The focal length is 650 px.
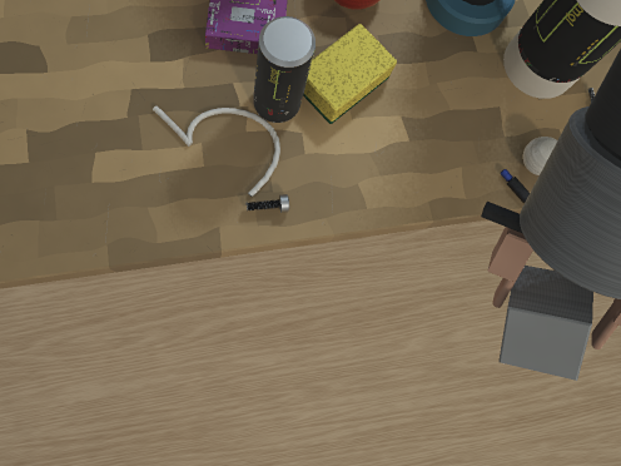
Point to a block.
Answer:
(547, 323)

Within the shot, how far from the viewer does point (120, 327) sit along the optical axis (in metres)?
1.384

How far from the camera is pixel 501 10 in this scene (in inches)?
29.49

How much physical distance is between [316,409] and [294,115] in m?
0.845

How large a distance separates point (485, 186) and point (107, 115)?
16.66 inches

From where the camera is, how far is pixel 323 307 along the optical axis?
1450mm

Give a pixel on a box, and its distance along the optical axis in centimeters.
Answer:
[241, 15], 71.4 centimeters

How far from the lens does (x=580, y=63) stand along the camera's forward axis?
0.687m

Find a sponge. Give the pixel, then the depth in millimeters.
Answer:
(347, 73), 701 millimeters

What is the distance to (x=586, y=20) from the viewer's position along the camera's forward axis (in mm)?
625

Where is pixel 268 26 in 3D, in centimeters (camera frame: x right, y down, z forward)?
(-3.9, -19.0, 59.5)

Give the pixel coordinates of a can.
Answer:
(282, 68)

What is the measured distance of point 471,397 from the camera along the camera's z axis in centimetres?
144.3

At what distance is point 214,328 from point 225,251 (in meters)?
0.765

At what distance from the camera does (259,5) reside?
72.0cm

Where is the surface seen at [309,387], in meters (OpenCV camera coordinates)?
(-0.002, 0.331, 1.404)

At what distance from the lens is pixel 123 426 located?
52.64 inches
